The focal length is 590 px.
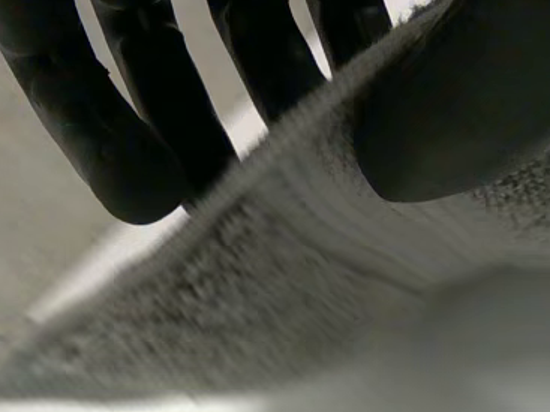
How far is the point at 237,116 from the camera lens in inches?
27.19

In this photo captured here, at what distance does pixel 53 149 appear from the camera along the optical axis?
0.636m

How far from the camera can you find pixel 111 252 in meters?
0.637

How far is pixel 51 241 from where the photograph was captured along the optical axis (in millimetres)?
655

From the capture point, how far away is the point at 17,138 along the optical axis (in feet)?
2.034

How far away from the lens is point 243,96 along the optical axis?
0.704 metres

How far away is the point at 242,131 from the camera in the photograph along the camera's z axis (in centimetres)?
65.0
